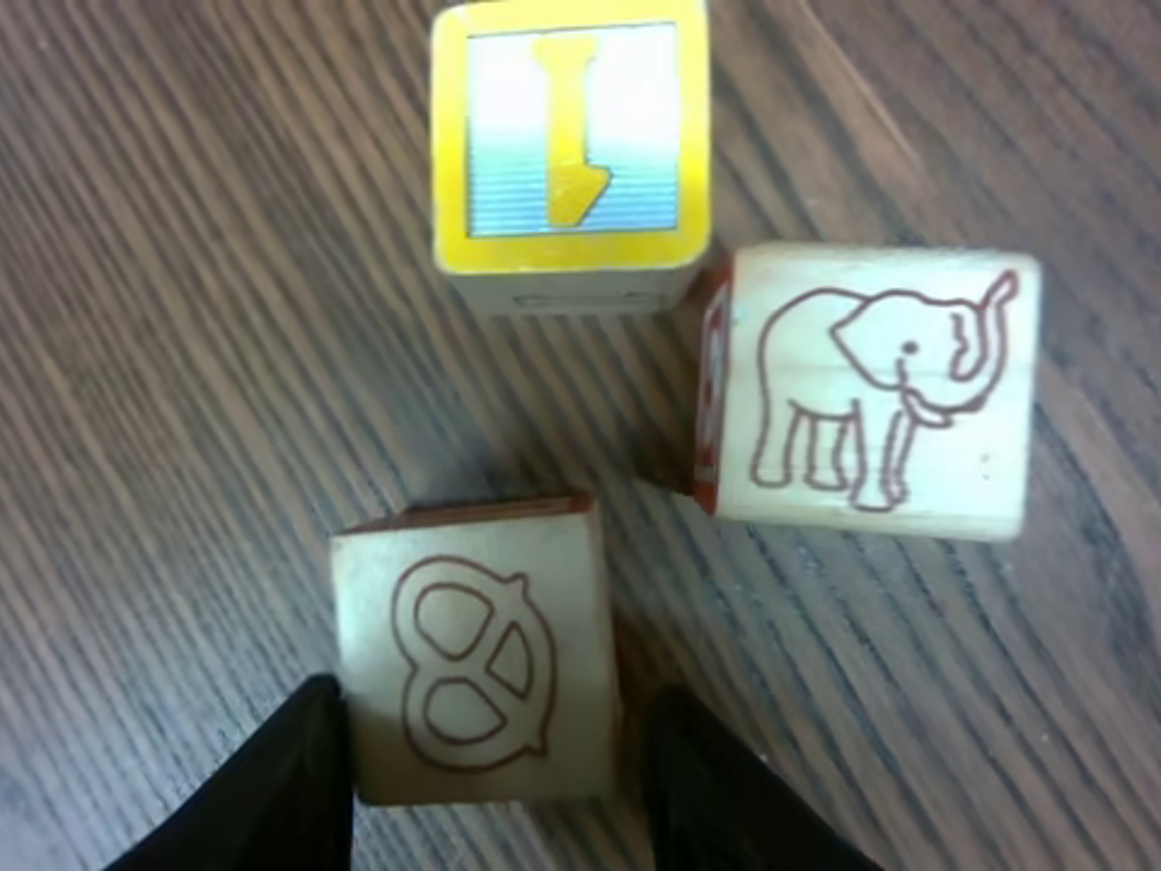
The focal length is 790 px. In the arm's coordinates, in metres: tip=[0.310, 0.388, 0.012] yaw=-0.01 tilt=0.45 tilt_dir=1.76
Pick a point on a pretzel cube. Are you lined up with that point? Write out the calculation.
Pretzel cube: at (472, 652)
Going straight down, the gripper lands at: (516, 720)
Gap right in the picture ≈ -0.004 m
Gap up in the picture ≈ 0.011 m
Picture right, in the arm's axes = (cos(yaw), sin(yaw)) = (cos(-0.01), sin(-0.01)) = (1.000, -0.010)
Picture up, in the arm's axes = (-sin(yaw), cos(yaw)) = (0.010, 1.000)
Move = gap right * picture right + gap up * picture up = -0.004 * (1.000, -0.010) + 0.011 * (0.010, 1.000) = (-0.004, 0.011) m
New position = tip + move = (0.310, 0.388) + (-0.004, 0.011) = (0.306, 0.399) m
Length of the move = sqrt((-0.004)^2 + 0.011^2) = 0.012 m
Lined up (within 0.02 m)? 0.012 < 0.02, so yes
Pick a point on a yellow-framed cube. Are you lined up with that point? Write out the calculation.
Yellow-framed cube: at (572, 151)
Going straight down, the gripper lands at: (516, 720)
Gap right in the picture ≈ 0.006 m
Gap up in the picture ≈ 0.064 m
Picture right, in the arm's axes = (cos(yaw), sin(yaw)) = (cos(-0.01), sin(-0.01)) = (1.000, -0.010)
Picture up, in the arm's axes = (-sin(yaw), cos(yaw)) = (0.010, 1.000)
Move = gap right * picture right + gap up * picture up = 0.006 * (1.000, -0.010) + 0.064 * (0.010, 1.000) = (0.007, 0.064) m
New position = tip + move = (0.310, 0.388) + (0.007, 0.064) = (0.317, 0.452) m
Length of the move = sqrt(0.007^2 + 0.064^2) = 0.064 m
Lined up (within 0.02 m)? 0.064 >= 0.02, so no
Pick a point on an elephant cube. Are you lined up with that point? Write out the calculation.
Elephant cube: at (869, 393)
Going straight down, the gripper lands at: (516, 720)
Gap right in the picture ≈ 0.037 m
Gap up in the picture ≈ 0.038 m
Picture right, in the arm's axes = (cos(yaw), sin(yaw)) = (cos(-0.01), sin(-0.01)) = (1.000, -0.010)
Picture up, in the arm's axes = (-sin(yaw), cos(yaw)) = (0.010, 1.000)
Move = gap right * picture right + gap up * picture up = 0.037 * (1.000, -0.010) + 0.038 * (0.010, 1.000) = (0.037, 0.038) m
New position = tip + move = (0.310, 0.388) + (0.037, 0.038) = (0.347, 0.426) m
Length of the move = sqrt(0.037^2 + 0.038^2) = 0.053 m
Lined up (within 0.02 m)? 0.053 >= 0.02, so no
